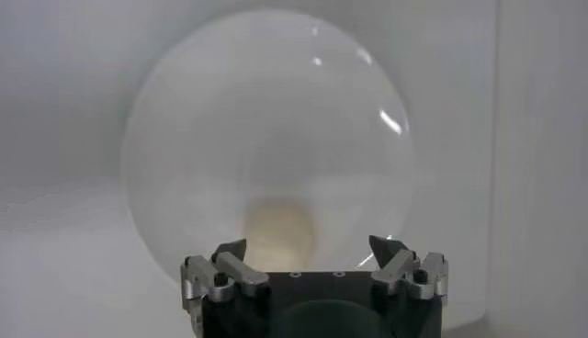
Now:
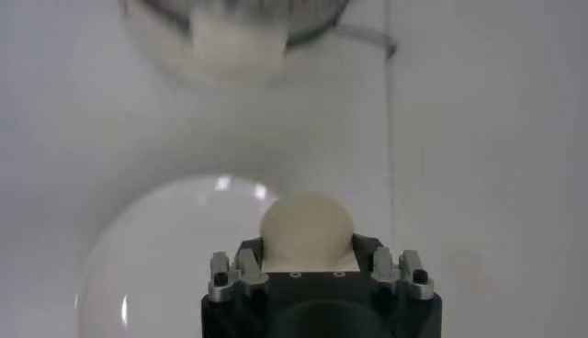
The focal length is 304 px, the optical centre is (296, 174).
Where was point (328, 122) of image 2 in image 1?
out of view
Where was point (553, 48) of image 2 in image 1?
out of view
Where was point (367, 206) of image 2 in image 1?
[467, 88]
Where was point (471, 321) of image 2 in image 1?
[573, 241]
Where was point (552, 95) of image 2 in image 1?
out of view
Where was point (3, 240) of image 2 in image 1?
[20, 83]
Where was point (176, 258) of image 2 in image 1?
[239, 129]
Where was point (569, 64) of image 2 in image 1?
out of view
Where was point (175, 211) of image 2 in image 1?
[238, 64]
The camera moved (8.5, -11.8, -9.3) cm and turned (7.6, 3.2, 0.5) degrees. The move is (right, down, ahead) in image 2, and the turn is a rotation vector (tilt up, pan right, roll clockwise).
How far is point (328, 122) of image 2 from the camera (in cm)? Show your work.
In image 1: out of view, so can't triangulate
Estimated depth ≈ 50.7 cm
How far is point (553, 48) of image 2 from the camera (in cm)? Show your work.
In image 1: out of view, so can't triangulate
Estimated depth ≈ 73.4 cm
